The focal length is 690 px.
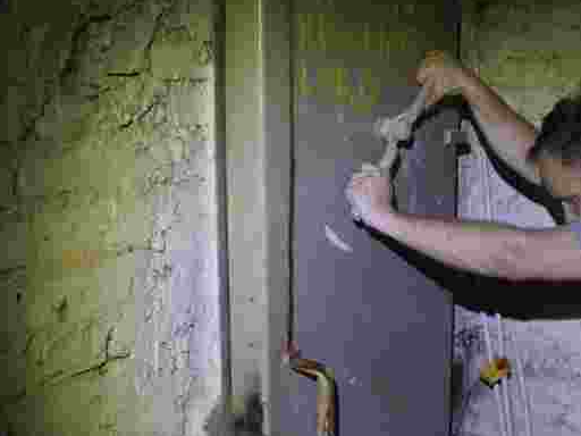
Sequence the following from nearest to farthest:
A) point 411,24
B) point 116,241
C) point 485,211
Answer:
1. point 116,241
2. point 411,24
3. point 485,211

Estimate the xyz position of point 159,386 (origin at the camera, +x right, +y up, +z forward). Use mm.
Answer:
(-225, -294, 1254)

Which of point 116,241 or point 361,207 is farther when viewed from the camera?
point 361,207

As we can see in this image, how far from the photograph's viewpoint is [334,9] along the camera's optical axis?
1411mm

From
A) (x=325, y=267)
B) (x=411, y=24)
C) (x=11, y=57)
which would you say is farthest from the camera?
(x=411, y=24)

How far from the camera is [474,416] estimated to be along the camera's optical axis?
2370 mm

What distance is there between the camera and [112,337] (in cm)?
116

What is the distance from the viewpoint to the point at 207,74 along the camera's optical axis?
126 centimetres

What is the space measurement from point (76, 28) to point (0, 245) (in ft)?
1.08

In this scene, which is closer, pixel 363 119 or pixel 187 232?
pixel 187 232

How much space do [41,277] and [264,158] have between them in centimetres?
41

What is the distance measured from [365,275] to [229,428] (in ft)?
1.48

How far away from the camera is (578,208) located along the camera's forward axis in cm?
178

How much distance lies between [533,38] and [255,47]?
3.87 ft

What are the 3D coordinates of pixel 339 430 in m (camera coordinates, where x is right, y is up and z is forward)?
(0.11, -0.46, 1.51)

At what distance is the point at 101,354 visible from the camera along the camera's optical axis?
115 cm

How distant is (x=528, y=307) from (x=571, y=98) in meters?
0.68

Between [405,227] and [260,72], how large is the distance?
1.65ft

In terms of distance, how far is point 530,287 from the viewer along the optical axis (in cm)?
217

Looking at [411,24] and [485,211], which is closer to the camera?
[411,24]

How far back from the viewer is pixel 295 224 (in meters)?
1.35

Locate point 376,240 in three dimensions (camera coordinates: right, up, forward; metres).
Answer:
(0.20, -0.05, 1.60)

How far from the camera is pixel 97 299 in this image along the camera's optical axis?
1.13 metres
